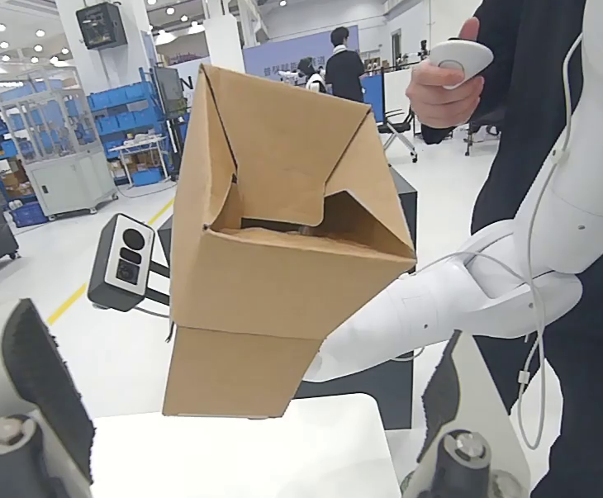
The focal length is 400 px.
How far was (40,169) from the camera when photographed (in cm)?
489.9

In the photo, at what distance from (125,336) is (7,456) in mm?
2444

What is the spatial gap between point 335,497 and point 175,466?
0.905ft

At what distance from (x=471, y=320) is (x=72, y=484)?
442 mm

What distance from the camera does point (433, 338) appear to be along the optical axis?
443mm

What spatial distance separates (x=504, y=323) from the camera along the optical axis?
448 mm

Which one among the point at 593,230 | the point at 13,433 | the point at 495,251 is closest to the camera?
the point at 13,433

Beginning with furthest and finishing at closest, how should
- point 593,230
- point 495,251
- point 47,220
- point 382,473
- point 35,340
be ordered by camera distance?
point 47,220 > point 382,473 > point 495,251 > point 593,230 > point 35,340

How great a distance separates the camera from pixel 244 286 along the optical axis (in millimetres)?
145

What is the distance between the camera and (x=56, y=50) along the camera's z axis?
6277 mm

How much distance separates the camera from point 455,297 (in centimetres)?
43.9

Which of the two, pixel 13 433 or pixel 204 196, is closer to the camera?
pixel 13 433

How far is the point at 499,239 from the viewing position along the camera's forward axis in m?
0.458

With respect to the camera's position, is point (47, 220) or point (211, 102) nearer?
point (211, 102)

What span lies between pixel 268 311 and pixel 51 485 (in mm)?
104

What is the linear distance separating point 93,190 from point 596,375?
569.6 centimetres

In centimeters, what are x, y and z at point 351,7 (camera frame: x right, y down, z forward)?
(81.0, -401.0, 733.0)

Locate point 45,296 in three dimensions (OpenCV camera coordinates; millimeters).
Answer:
(-2072, 361, 2936)

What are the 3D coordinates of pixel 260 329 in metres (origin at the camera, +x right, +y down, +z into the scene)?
(-0.017, 0.035, 0.167)

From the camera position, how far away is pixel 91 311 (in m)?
2.601

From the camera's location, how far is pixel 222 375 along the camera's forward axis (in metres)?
0.192

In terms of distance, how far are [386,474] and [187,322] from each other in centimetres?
53.5

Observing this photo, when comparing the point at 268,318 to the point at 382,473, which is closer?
the point at 268,318
